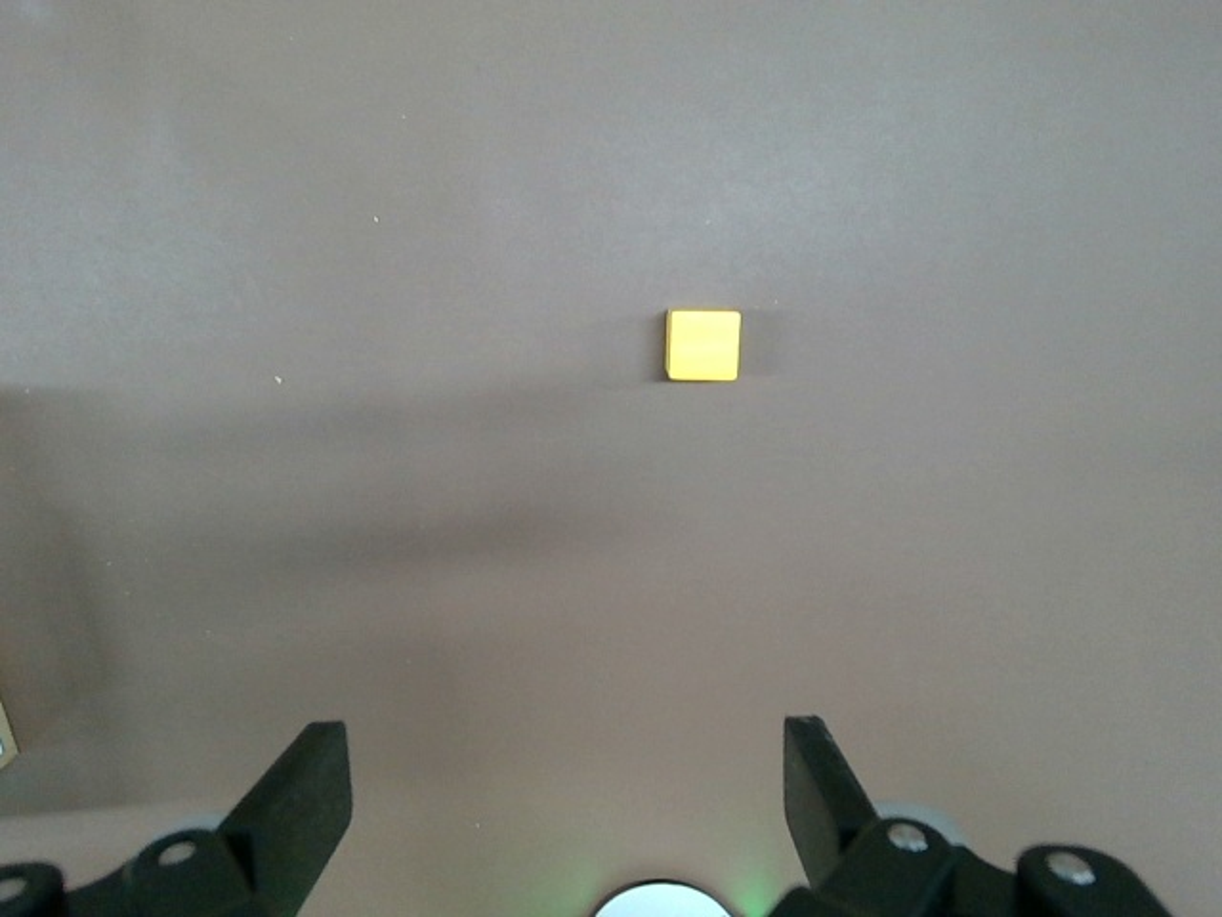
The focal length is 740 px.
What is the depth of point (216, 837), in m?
0.10
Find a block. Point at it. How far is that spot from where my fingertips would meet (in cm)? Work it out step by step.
Where the fingertips would meet: pixel (567, 730), depth ≈ 16.4 cm
Block: pixel (703, 346), depth ≈ 54.2 cm
Forward = object depth - fingertip depth = 54.2 - 16.4 = 37.8 cm
Right of the fingertips ≈ 7.5 cm
Down from the fingertips ≈ -14.4 cm
Straight-line distance = sqrt(forward^2 + right^2 + down^2) = sqrt(37.8^2 + 7.5^2 + (-14.4)^2) = 41.1 cm
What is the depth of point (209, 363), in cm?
58.9
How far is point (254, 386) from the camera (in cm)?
59.4
